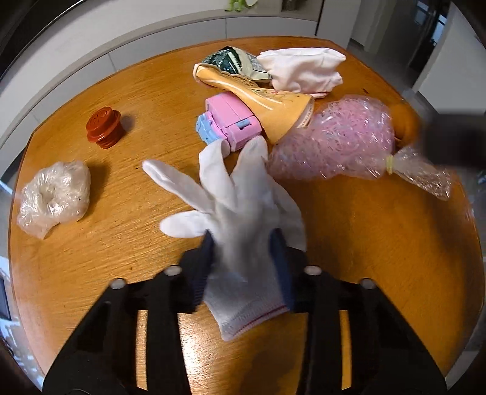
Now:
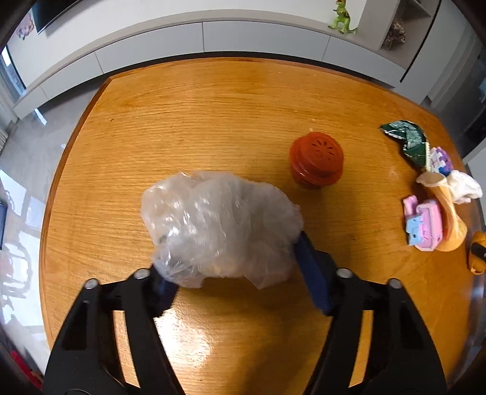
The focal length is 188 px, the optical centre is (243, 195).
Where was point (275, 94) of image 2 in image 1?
[110, 93]
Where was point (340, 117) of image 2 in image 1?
[157, 81]
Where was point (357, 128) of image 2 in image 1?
[172, 81]
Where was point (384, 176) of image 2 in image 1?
[189, 105]
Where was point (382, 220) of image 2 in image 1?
[176, 143]
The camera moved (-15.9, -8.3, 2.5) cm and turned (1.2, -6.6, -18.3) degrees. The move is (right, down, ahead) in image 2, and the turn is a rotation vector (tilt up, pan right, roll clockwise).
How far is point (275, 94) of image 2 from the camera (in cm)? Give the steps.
Same point in image 1: (110, 93)
Lens distortion: too large to triangulate
Depth ≈ 19.8 cm
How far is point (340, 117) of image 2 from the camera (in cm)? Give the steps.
Same point in image 1: (157, 81)
Lens distortion: too large to triangulate
Depth ≈ 19.3 cm
